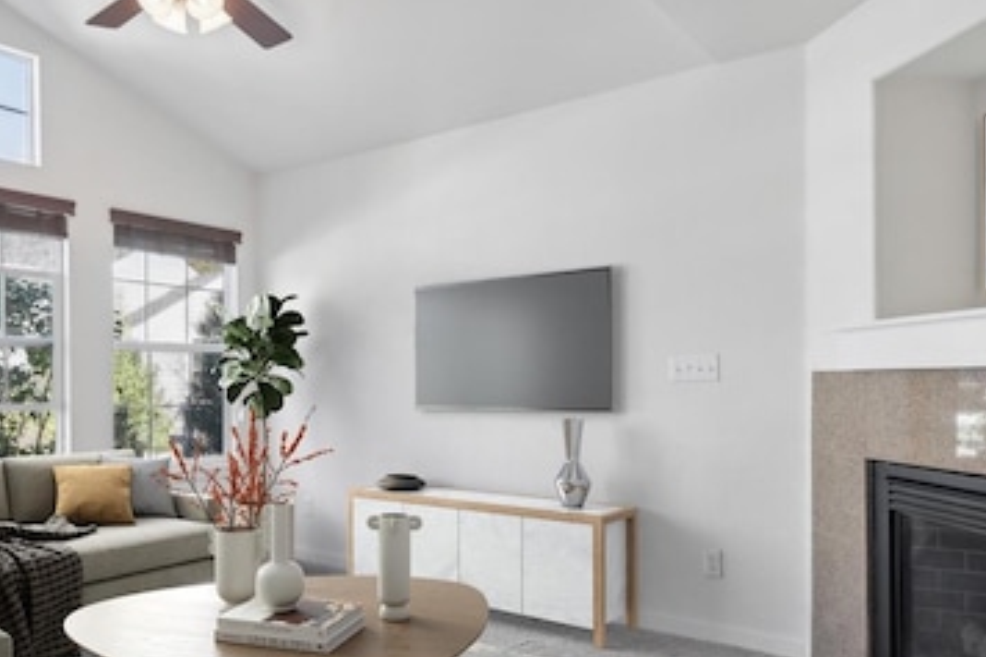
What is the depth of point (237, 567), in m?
2.73
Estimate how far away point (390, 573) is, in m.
2.58
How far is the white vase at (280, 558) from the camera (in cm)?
251.2
